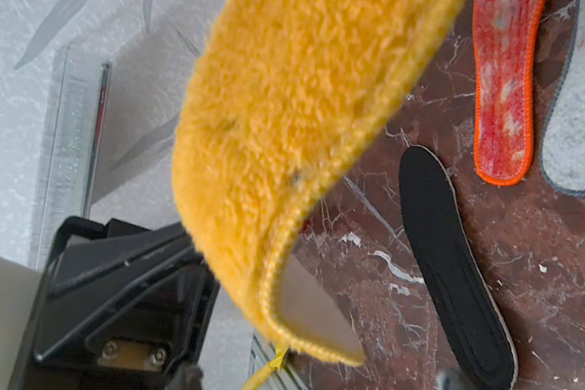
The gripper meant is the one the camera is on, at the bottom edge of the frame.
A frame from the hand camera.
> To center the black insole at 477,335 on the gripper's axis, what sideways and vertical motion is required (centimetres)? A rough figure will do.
right 14 cm / down 20 cm
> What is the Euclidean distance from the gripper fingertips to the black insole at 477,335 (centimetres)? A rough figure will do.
~31 cm
